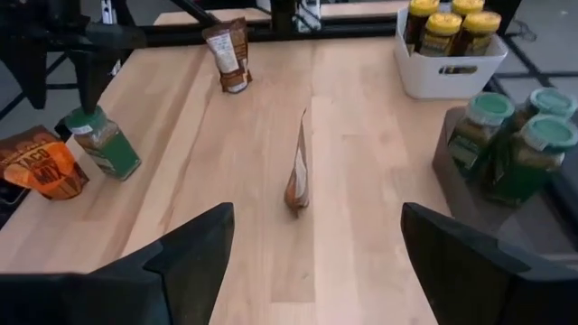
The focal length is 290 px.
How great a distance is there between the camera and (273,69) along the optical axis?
592 millimetres

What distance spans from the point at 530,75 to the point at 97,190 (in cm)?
247.8

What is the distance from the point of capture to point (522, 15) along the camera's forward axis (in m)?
2.454

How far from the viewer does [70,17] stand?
29.2cm

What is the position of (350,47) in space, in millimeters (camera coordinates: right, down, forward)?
(131, -254, 630)

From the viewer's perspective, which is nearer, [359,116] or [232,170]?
[232,170]

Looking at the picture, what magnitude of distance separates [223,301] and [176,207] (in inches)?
5.73

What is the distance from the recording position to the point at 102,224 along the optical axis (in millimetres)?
382

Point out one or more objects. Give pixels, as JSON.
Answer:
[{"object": "mid-table packet", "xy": [298, 171]}]

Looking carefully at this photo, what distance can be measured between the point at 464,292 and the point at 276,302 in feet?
0.874

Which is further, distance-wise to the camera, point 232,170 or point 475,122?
point 232,170

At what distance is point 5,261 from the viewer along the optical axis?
358 mm

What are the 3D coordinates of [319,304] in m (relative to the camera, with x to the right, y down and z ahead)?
(0.030, 0.147, 0.304)

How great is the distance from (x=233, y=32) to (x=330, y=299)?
16.83 inches

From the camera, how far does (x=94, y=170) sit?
44.6 cm

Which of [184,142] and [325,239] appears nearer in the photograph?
[325,239]

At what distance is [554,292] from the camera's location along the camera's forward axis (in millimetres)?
52

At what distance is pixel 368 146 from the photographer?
442 mm
